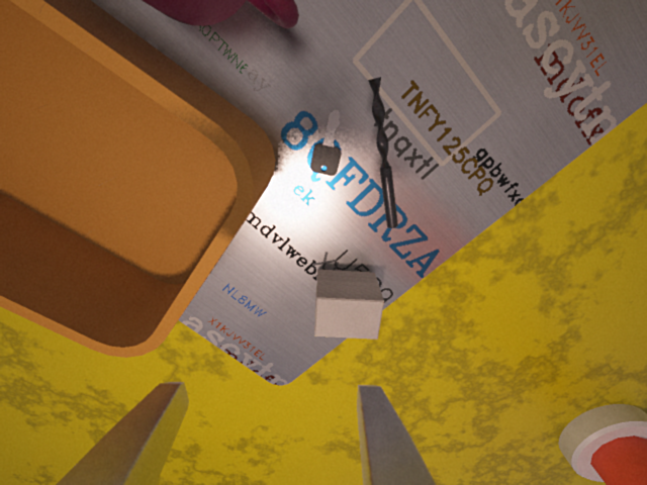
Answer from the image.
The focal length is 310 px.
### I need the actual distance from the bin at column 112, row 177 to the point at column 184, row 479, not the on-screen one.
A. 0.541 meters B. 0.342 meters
B

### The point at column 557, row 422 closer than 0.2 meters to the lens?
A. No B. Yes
A

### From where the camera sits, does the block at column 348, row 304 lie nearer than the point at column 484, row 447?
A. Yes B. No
A

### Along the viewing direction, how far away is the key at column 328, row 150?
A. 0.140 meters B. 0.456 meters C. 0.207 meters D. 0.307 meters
C

